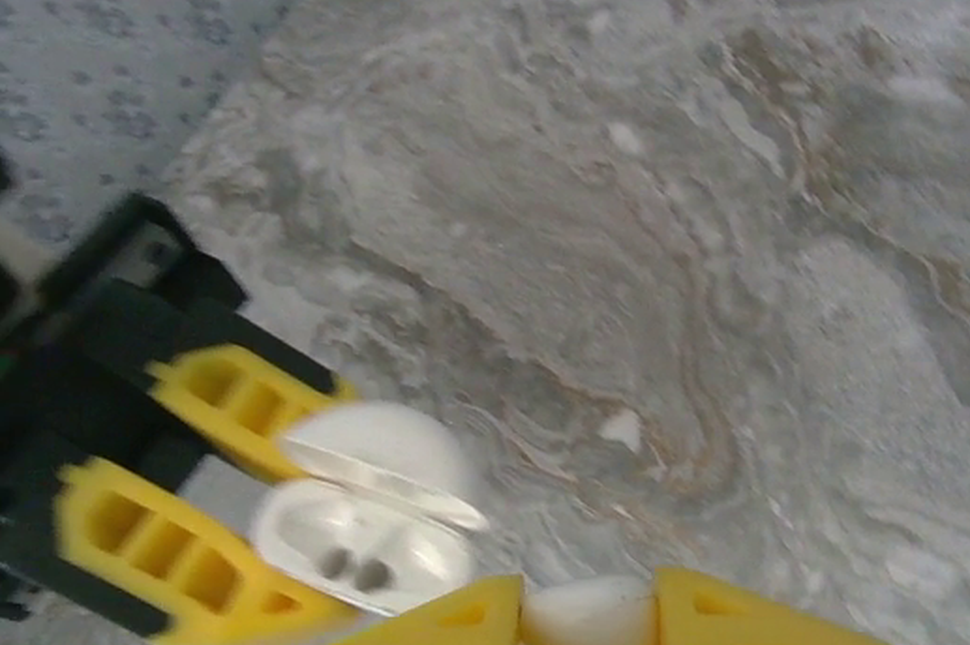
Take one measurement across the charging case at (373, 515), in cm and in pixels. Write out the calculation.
Actual size: about 4.1 cm
Edge pixels: (346, 600), (408, 409)
Size in pixels = sqrt((408 - 346)^2 + (600 - 409)^2) = 201 px
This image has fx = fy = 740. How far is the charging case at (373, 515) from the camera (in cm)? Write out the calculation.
Distance = focal length * actual size / size in pixels = 740 * 4.1 / 201 = 15.1 cm
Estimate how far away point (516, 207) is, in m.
0.433
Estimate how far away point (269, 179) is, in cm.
56.0
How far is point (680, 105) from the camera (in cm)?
41.6
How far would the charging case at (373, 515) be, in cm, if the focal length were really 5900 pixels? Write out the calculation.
Distance = focal length * actual size / size in pixels = 5900 * 4.1 / 201 = 120.3 cm
